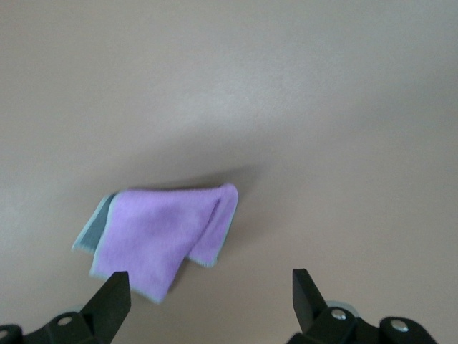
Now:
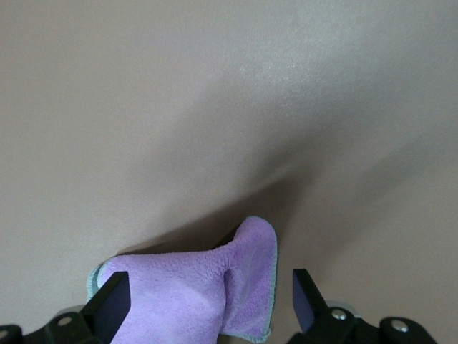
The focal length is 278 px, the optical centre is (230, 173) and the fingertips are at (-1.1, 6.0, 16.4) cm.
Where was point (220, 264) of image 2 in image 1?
[215, 196]
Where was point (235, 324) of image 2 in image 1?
[198, 249]
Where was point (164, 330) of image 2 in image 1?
[149, 247]
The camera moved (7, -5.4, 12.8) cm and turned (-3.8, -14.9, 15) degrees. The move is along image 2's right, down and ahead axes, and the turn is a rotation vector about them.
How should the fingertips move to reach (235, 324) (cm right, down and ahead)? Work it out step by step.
In image 1: (198, 249)
Lens distortion: small
With the camera's turn undone = (198, 249) rotated by (3.8, 14.9, -15) degrees = (288, 227)
Disparity in y = 227 − 324 = -97 px
Pixels from centre = 227 − 173 = 54 px
Depth = (focal length × move down − pixels from centre × move ahead) / disparity = (278 × (-5.4) − 54 × 12.8) / (-97) = (-1501.2 − 691.2) / (-97) = -2192.4 / (-97) = 22.6 cm
Right of the camera = (x − centre x) × depth / focal length = (235 − 230) × 22.6 / 278 = 0.4 cm
Down from the camera = (y − centre y) × depth / focal length = (324 − 173) × 22.6 / 278 = 12.3 cm
Offset = (right, down, depth) − fingertips = (0.4, 12.3, 22.6) − (-1.1, 6.0, 16.4) = (1.5, 6.3, 6.2) cm
Between the fingers? no
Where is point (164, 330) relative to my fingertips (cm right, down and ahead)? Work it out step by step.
In image 1: (149, 247)
Lens distortion: small
With the camera's turn undone = (149, 247) rotated by (3.8, 14.9, -15) degrees = (242, 234)
Disparity in y = 234 − 330 = -96 px
Pixels from centre = 234 − 173 = 61 px
Depth = (focal length × move down − pixels from centre × move ahead) / disparity = (278 × (-5.4) − 61 × 12.8) / (-96) = (-1501.2 − 780.8) / (-96) = -2282 / (-96) = 23.8 cm
Right of the camera ≈ -5.7 cm
Down from the camera ≈ 13.6 cm
Offset = (right, down, depth) − fingertips = (-5.7, 13.6, 23.8) − (-1.1, 6.0, 16.4) = (-4.6, 7.6, 7.4) cm
Between the fingers? no
